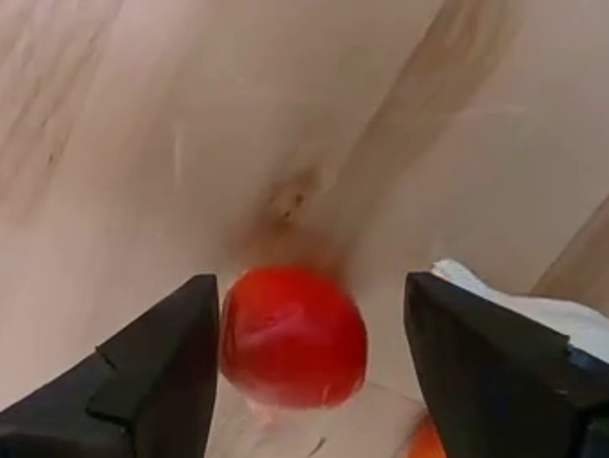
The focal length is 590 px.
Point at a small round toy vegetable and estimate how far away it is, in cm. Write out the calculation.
Pixel: (291, 317)
Edge pixels: (223, 336), (365, 336)
Span in the image = 365 - 223 = 142 px
Actual span ~ 2.6 cm
Depth = focal length * actual span / span in the image = 590 * 2.6 / 142 = 10.8 cm
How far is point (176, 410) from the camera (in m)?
0.077
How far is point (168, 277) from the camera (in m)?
0.116
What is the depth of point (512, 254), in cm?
11.4
